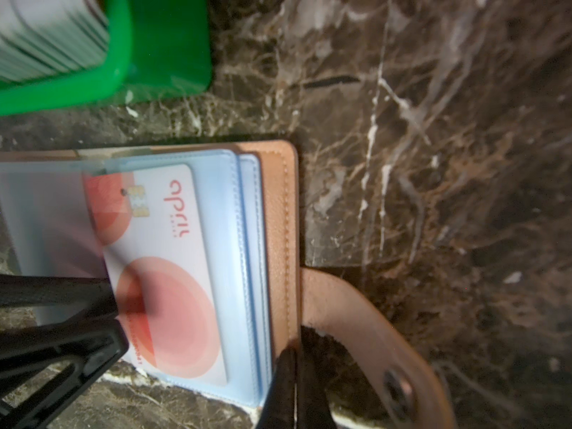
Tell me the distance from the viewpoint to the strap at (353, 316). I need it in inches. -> 3.1
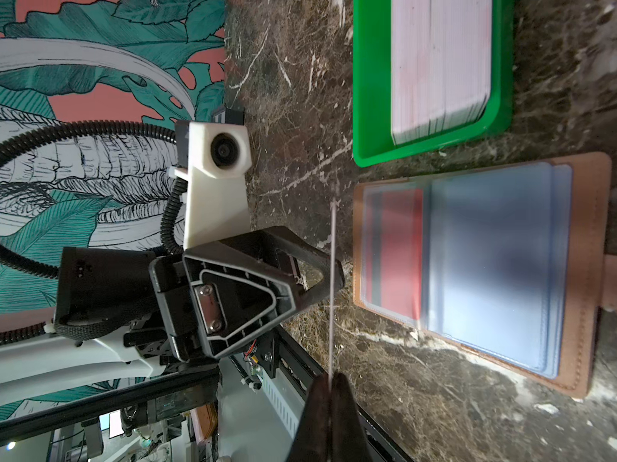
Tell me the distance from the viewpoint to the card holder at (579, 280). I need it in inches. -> 4.4
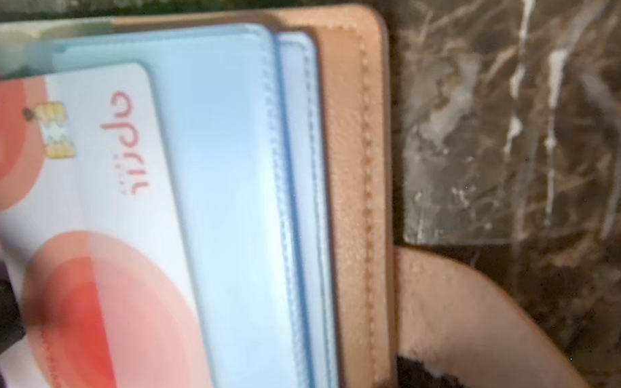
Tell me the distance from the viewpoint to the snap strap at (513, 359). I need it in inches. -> 3.0
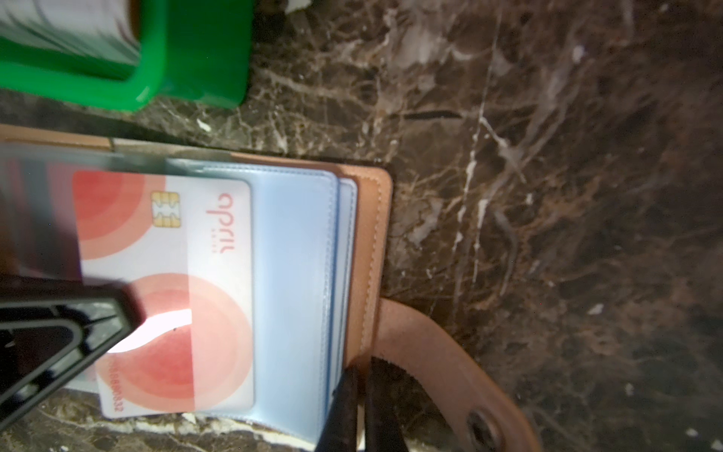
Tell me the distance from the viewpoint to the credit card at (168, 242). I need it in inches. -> 3.2
